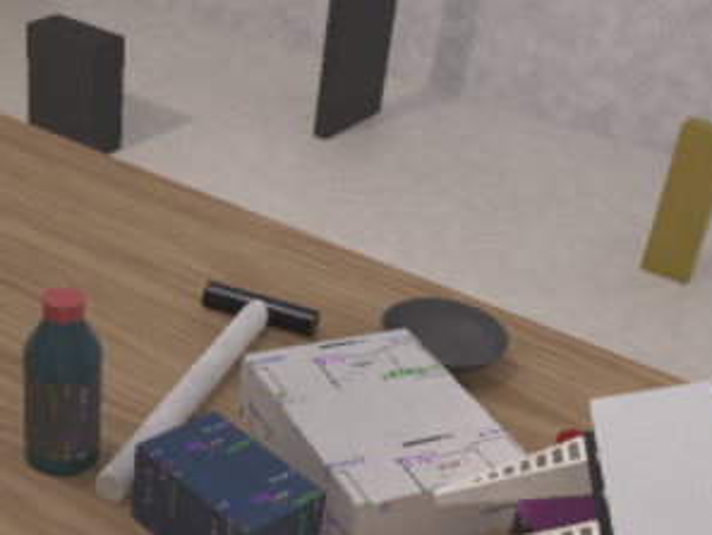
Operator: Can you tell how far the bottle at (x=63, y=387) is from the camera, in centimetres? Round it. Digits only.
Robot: 89
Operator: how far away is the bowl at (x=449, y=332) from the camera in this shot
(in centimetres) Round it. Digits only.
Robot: 119
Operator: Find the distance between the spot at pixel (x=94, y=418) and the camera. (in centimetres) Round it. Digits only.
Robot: 93
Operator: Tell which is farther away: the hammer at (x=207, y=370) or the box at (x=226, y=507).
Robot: hammer
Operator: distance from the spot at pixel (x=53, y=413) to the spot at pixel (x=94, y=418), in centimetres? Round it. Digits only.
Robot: 3
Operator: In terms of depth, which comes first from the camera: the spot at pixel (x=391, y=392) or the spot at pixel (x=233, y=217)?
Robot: spot at pixel (x=391, y=392)
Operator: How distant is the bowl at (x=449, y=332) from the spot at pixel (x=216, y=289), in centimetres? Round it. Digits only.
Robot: 23
